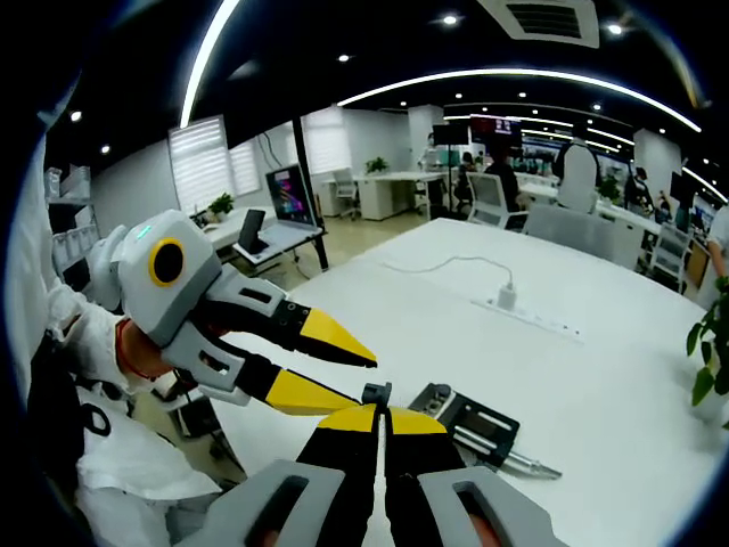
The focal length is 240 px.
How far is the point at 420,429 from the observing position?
0.262 feet

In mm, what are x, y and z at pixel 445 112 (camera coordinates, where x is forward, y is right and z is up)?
(4900, 1853, 4693)

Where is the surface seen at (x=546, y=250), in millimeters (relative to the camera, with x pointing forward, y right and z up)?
(763, 663, 158)

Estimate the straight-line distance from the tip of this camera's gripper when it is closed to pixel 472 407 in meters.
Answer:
0.26

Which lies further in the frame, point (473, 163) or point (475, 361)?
point (473, 163)

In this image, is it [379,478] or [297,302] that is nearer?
[379,478]

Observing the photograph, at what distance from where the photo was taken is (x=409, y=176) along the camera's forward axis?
11.543 ft

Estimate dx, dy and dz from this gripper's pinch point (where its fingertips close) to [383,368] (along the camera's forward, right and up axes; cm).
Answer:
(28.3, 1.0, -7.4)

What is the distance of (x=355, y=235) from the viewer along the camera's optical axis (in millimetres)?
3466

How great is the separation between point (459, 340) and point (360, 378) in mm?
203

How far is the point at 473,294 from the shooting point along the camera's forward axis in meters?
0.57

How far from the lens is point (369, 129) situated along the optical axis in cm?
486.8

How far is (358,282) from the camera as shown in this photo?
26.95 inches

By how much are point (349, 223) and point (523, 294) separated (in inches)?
149.39

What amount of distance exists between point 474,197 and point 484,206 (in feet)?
0.52

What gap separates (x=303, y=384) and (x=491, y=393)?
329mm

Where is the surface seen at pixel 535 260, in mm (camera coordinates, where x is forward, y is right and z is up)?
(700, 553, 105)

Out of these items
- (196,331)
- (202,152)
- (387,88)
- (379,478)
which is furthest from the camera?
(387,88)

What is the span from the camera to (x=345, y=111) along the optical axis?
4.32m

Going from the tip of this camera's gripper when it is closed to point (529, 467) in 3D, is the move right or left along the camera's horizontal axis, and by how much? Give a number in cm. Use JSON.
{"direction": "right", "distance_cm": 18.1}

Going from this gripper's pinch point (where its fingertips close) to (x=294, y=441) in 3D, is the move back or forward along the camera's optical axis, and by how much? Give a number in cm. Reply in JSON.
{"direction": "forward", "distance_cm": 16.9}

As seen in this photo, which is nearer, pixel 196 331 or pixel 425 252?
pixel 196 331

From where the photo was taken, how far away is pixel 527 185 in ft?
8.55

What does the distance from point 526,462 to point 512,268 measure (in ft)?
1.97

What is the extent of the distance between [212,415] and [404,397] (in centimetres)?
78.3

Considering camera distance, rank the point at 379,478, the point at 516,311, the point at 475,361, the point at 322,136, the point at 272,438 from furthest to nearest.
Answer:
the point at 322,136, the point at 516,311, the point at 475,361, the point at 272,438, the point at 379,478

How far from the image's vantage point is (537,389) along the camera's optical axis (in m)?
0.31
